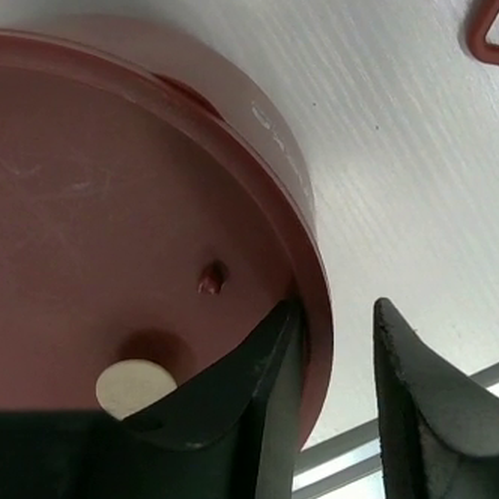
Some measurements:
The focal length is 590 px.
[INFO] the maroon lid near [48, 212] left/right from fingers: 3 in to the left
